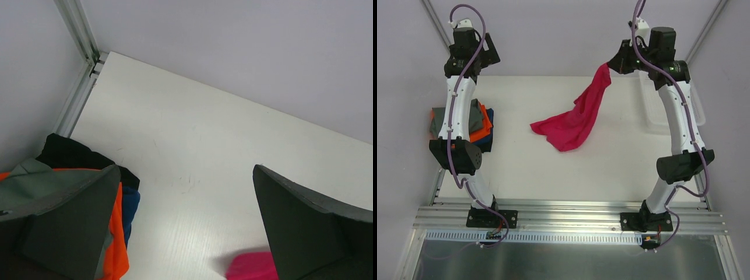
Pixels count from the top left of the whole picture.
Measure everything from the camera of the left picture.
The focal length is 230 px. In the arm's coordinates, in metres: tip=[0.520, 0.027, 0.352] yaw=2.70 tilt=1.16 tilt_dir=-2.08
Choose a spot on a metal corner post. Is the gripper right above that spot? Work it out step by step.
Metal corner post: pixel (82, 35)
Spot straight below the gripper: (163, 194)
Offset right in the image ≈ -0.175 m
Offset up in the image ≈ 0.305 m
Image right, in the arm's axes = (cos(yaw), sin(yaw)) = (cos(2.70), sin(2.70)) = (-0.904, 0.427)
Image up, in the arm's axes = (-sin(yaw), cos(yaw)) = (-0.427, -0.904)
Move = offset right × image right + offset up × image up = -0.175 × (-0.904, 0.427) + 0.305 × (-0.427, -0.904) = (0.028, -0.350) m
New position = tip + move = (0.520, 0.027) + (0.028, -0.350) = (0.548, -0.323) m
Length of the move = √(0.028² + (-0.350)²) = 0.351 m
Lined up (within 0.02 m)? 0.351 ≥ 0.02, so no
